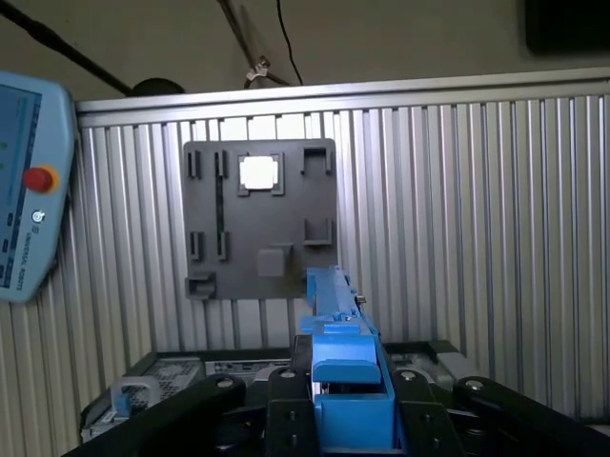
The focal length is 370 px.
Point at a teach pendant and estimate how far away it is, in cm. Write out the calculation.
Pixel: (24, 190)
Edges: (38, 78), (38, 288)
Span in pixels = 288 - 78 = 210 px
Real span: about 27.2 cm
Distance from the camera = focal length * real span / span in pixels = 370 * 27.2 / 210 = 47.9 cm
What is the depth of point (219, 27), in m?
1.299
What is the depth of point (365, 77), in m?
1.305
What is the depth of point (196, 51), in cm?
130.5
